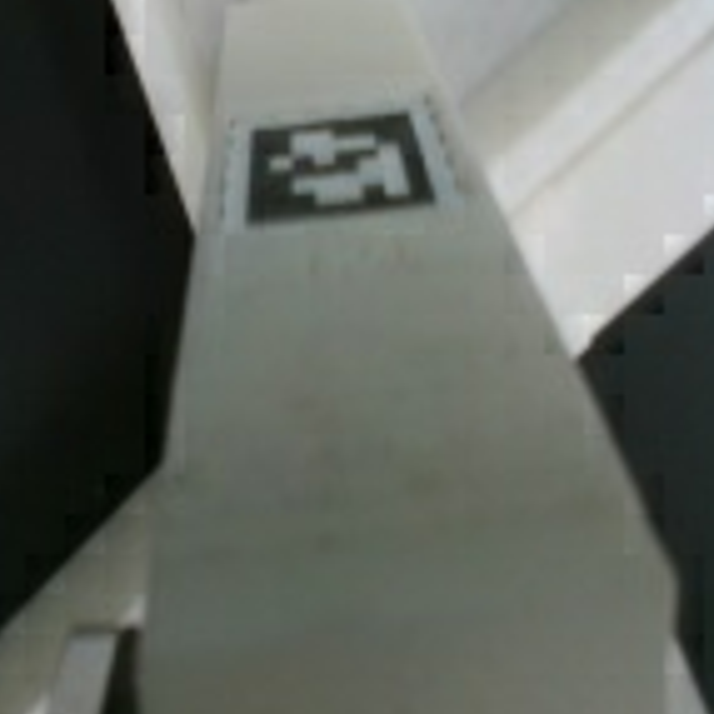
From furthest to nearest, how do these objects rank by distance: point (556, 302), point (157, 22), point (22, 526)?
point (22, 526)
point (556, 302)
point (157, 22)

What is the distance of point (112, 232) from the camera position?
168 millimetres

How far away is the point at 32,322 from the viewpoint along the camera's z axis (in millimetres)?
170

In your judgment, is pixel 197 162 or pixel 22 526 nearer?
pixel 197 162

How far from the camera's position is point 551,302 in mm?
157

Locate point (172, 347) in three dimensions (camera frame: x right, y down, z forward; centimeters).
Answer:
(-4.2, -0.1, 17.6)

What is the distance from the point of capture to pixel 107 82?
6.31 inches

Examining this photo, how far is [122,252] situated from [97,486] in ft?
0.109

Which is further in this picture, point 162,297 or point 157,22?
point 162,297

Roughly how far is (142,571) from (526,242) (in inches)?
3.40

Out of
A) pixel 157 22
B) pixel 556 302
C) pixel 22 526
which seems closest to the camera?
pixel 157 22

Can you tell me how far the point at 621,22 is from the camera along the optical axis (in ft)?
0.503

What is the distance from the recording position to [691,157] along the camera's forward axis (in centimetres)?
15.4

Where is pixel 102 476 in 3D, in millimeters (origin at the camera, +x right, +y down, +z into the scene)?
(-59, 16, 180)

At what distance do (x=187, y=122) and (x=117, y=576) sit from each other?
0.062 m

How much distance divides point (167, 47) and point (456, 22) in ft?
0.210

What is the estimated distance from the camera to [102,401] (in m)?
0.177

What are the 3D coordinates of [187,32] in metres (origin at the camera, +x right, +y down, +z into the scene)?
(-0.034, -0.037, 0.157)

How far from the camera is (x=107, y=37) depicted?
0.158 meters

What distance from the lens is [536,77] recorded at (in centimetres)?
16.0

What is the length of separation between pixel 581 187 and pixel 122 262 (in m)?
0.096

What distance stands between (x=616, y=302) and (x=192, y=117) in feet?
0.279
